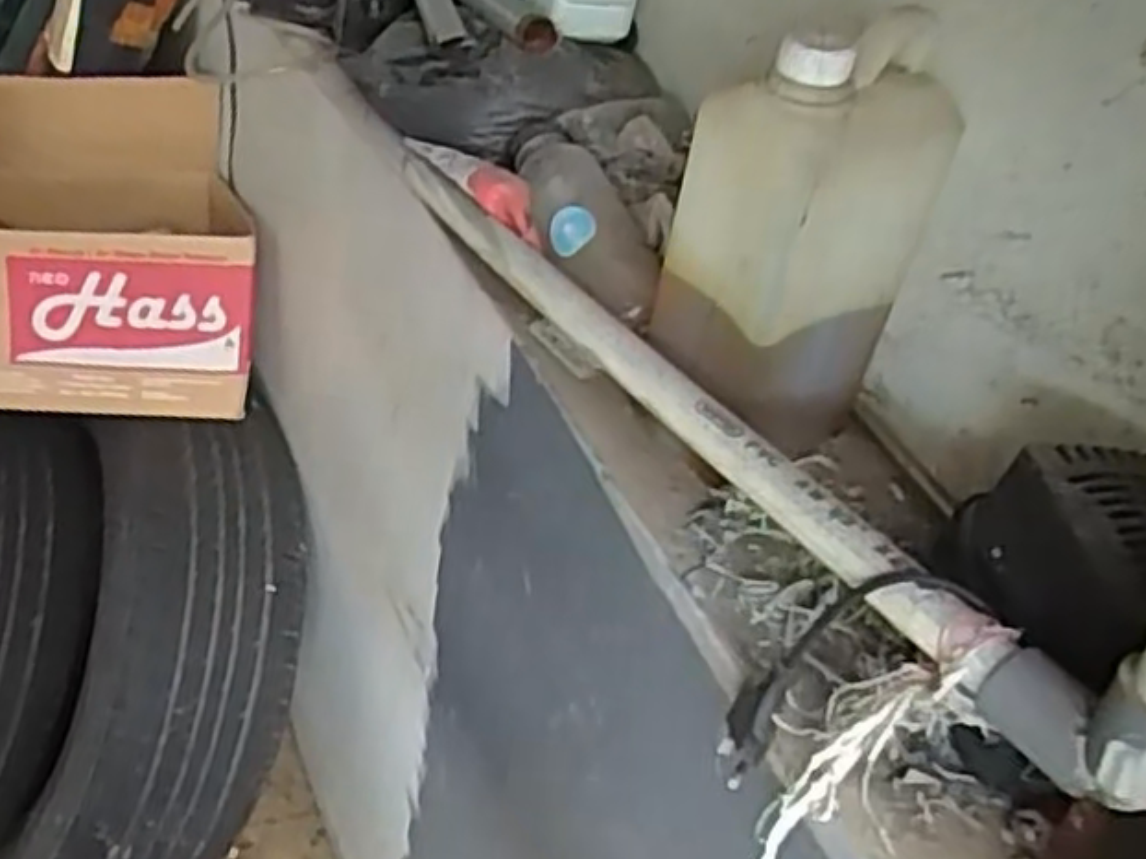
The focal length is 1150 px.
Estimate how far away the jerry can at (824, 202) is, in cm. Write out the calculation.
Edge pixels: (914, 6), (747, 423)
True size ≈ 19.8 cm
Size in the image = √((914 - 747)² + (423 - 6)²) = 449 px
Distance from the camera = focal length × true size / size in the image = 1150 × 19.8 / 449 = 50.7 cm
